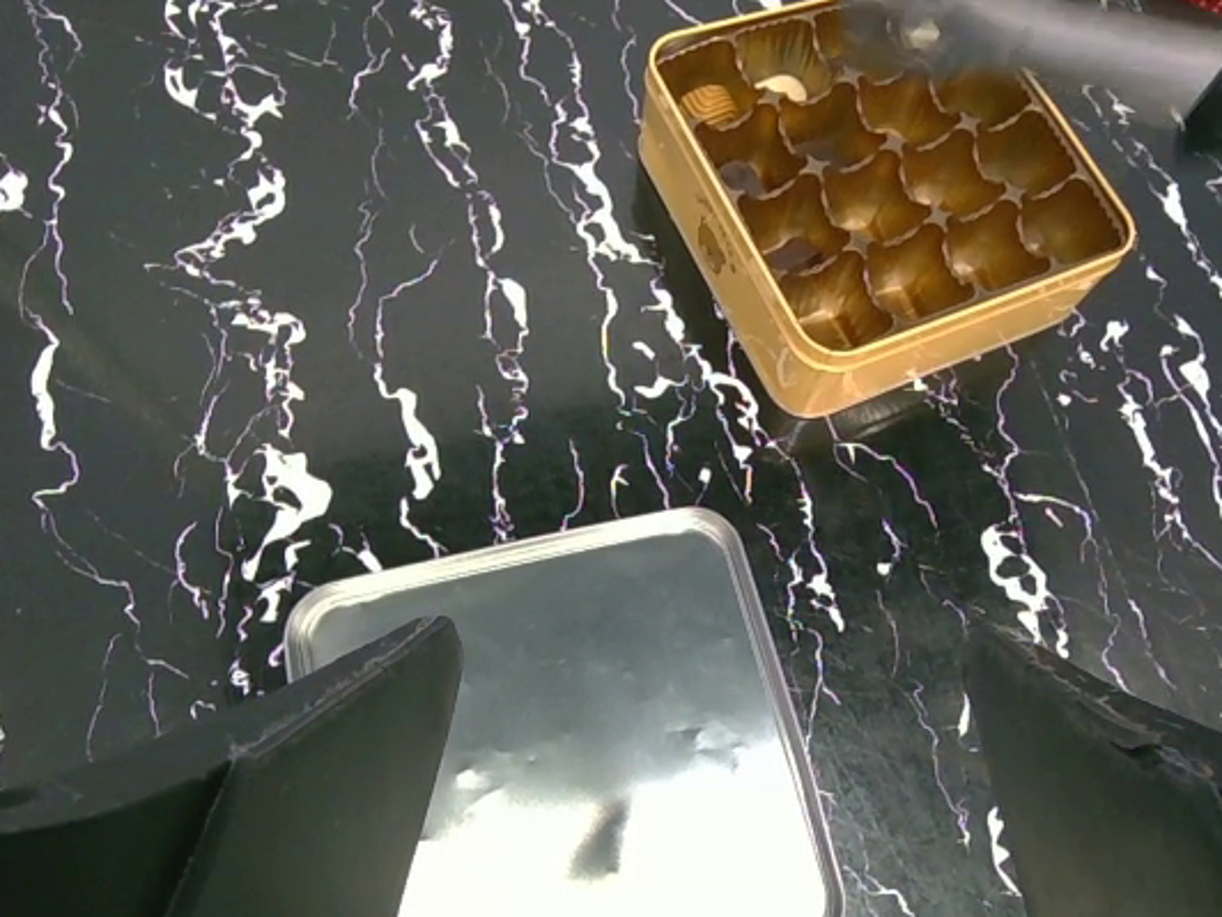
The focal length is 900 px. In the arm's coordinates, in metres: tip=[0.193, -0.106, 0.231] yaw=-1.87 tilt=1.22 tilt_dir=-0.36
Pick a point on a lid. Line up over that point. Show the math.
Lid: pixel (621, 858)
Going straight down, the gripper lands at: (631, 773)
Gap right in the image ≈ -0.003 m
Gap up in the image ≈ -0.031 m
Image right, in the arm's axes = (cos(yaw), sin(yaw)) = (cos(-1.87), sin(-1.87)) = (-0.295, -0.956)
Image up, in the arm's axes = (-sin(yaw), cos(yaw)) = (0.956, -0.295)
Move = gap right × image right + gap up × image up = -0.003 × (-0.295, -0.956) + (-0.031) × (0.956, -0.295) = (-0.029, 0.012) m
New position = tip + move = (0.193, -0.106) + (-0.029, 0.012) = (0.164, -0.094) m
Distance to move = √((-0.029)² + 0.012²) = 0.031 m
Lined up before moving (within 0.02 m)? 0.031 ≥ 0.02, so no
